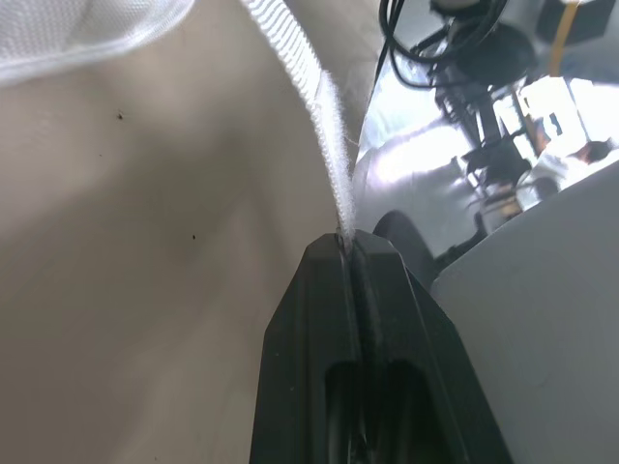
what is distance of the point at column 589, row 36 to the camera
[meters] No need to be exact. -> 0.26 meters
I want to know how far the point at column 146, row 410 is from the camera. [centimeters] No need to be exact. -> 11 centimeters
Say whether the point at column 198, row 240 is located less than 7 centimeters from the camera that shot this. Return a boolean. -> false
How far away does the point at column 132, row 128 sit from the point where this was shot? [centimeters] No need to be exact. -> 13 centimeters
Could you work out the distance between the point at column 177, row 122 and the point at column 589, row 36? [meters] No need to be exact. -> 0.28 meters
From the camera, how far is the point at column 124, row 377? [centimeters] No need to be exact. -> 10 centimeters
